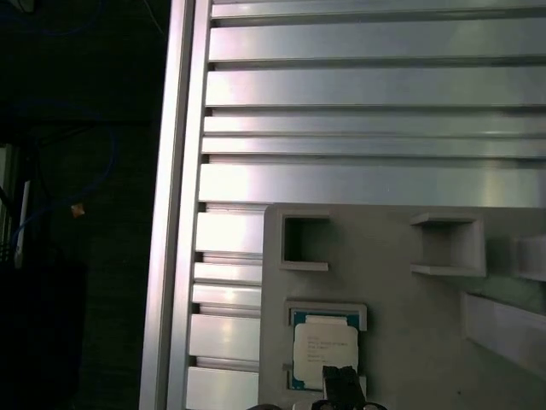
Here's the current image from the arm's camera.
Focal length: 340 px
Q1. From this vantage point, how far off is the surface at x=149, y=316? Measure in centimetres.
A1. approx. 26.0 cm

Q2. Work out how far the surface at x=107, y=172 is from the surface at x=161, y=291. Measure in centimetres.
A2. approx. 110.1 cm

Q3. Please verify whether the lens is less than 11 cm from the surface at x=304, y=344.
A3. no

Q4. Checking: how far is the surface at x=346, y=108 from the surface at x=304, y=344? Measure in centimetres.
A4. approx. 17.9 cm

